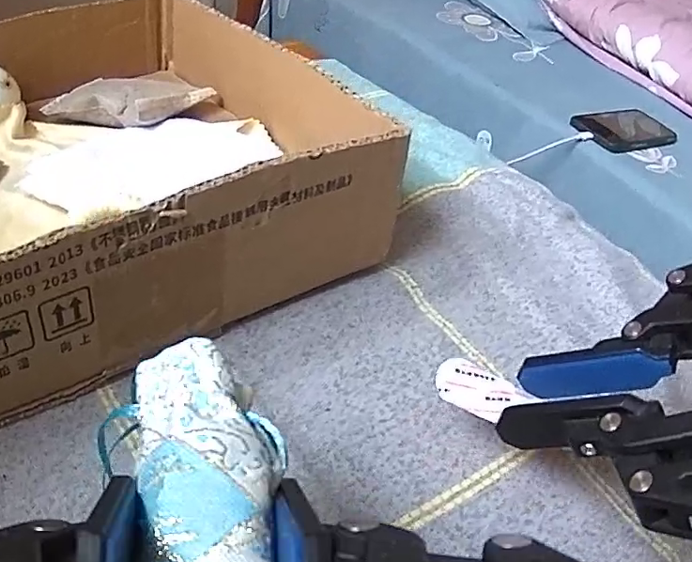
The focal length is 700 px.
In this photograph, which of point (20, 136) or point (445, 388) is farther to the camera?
point (20, 136)

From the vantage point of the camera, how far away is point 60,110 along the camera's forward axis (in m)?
0.380

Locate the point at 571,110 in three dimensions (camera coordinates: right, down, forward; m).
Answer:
(0.286, -0.211, 0.827)

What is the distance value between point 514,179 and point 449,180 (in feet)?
0.140

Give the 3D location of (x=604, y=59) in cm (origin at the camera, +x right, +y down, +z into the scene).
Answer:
(39.7, -32.9, 96.7)

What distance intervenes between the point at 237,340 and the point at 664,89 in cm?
85.2

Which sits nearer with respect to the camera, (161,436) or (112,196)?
(161,436)

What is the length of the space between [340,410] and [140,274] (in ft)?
0.312

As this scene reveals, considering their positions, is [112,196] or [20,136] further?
[20,136]

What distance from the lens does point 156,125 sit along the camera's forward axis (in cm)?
37.6

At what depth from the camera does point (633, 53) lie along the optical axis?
36.64 inches

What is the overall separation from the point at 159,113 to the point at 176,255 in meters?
0.156

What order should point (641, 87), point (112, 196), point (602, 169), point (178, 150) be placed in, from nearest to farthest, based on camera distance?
point (112, 196)
point (178, 150)
point (602, 169)
point (641, 87)

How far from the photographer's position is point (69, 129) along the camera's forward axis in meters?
0.374

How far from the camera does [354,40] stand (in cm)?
101.8

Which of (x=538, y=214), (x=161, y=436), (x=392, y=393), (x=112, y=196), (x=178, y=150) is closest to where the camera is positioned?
(x=161, y=436)

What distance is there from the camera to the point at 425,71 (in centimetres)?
92.4

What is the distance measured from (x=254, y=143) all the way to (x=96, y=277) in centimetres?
15.4

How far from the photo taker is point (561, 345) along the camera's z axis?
324mm

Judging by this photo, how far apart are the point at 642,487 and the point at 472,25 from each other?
95.4 centimetres

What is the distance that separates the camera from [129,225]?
228mm

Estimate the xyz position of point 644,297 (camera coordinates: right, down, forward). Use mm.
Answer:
(166, 7, 362)

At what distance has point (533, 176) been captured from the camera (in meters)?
0.819
